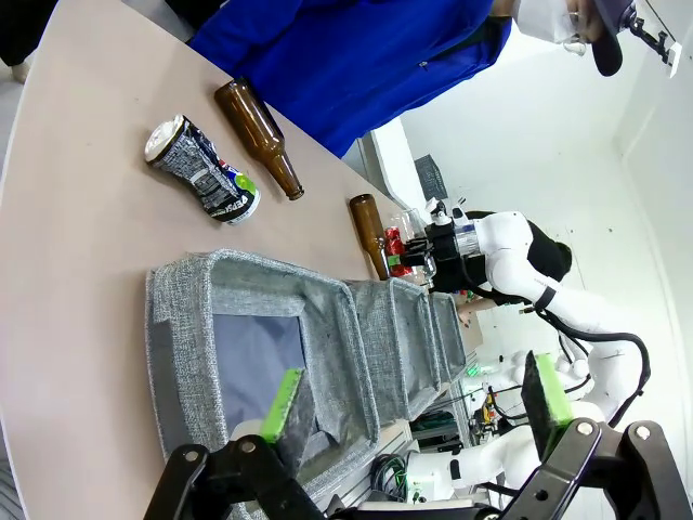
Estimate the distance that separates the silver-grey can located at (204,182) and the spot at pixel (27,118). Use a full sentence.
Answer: The silver-grey can located at (204,182) and the spot at pixel (27,118) sit about 7.6in from each other.
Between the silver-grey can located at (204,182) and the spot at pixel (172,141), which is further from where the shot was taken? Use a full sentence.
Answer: When the spot at pixel (172,141) and the silver-grey can located at (204,182) are compared by camera distance, the farther is the silver-grey can located at (204,182).
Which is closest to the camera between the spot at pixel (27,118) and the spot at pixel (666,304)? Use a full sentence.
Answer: From the camera's viewpoint, the closer of the spot at pixel (27,118) and the spot at pixel (666,304) is the spot at pixel (27,118).
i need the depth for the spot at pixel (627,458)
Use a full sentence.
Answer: In this image, the depth of the spot at pixel (627,458) is roughly 3.1in.
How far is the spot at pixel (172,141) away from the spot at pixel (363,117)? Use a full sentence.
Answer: The spot at pixel (172,141) and the spot at pixel (363,117) sit about 19.9in from each other.
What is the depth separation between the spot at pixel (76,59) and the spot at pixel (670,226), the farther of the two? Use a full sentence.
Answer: The spot at pixel (670,226) sits deeper in the scene than the spot at pixel (76,59), by 80.1in.
